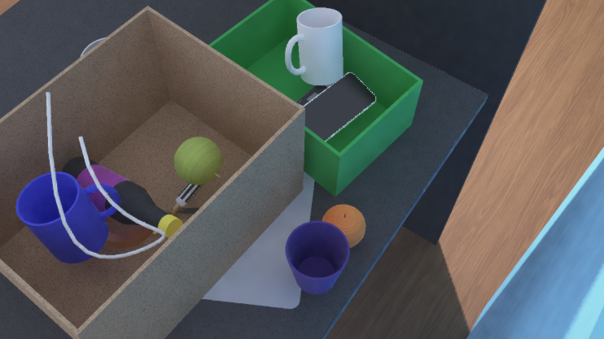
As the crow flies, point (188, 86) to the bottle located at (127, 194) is 23.2 cm.
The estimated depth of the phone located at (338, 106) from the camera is 108.4 cm.
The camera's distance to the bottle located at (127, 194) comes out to 92.3 cm.
